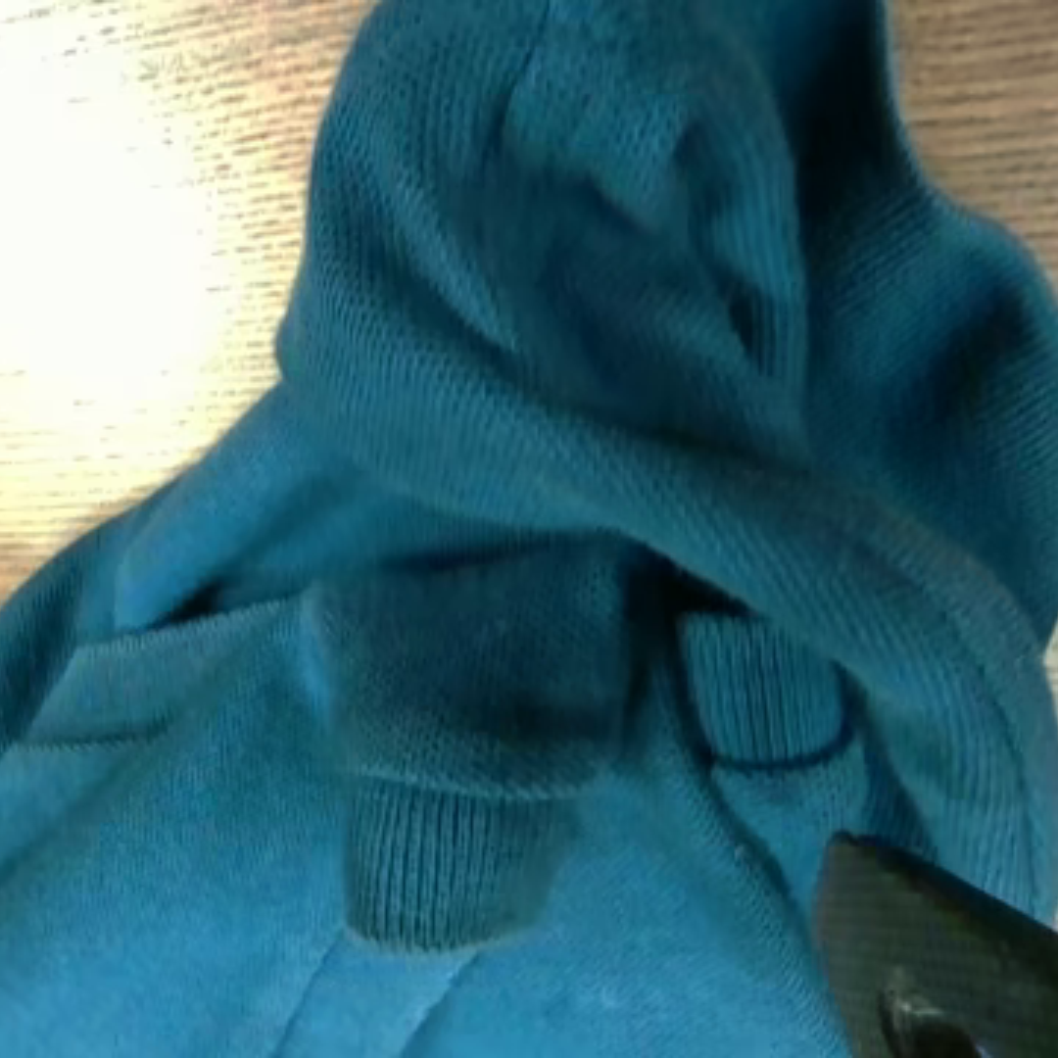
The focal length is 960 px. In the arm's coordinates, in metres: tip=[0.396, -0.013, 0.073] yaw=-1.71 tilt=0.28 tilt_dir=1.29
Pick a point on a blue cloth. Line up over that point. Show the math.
Blue cloth: at (383, 774)
Going straight down, the gripper lands at: (475, 677)
Offset right in the picture ~ -0.010 m
Offset up in the picture ~ -0.012 m
Picture right, in the arm's axes = (cos(yaw), sin(yaw)) = (cos(-1.71), sin(-1.71)) = (-0.139, -0.990)
Picture up, in the arm's axes = (-sin(yaw), cos(yaw)) = (0.990, -0.139)
Move = offset right * picture right + offset up * picture up = -0.010 * (-0.139, -0.990) + (-0.012) * (0.990, -0.139) = (-0.010, 0.012) m
New position = tip + move = (0.396, -0.013) + (-0.010, 0.012) = (0.386, -0.001) m
Length of the move = sqrt((-0.010)**2 + 0.012**2) = 0.016 m
Lined up before moving (within 0.02 m)? 0.016 < 0.02, so yes
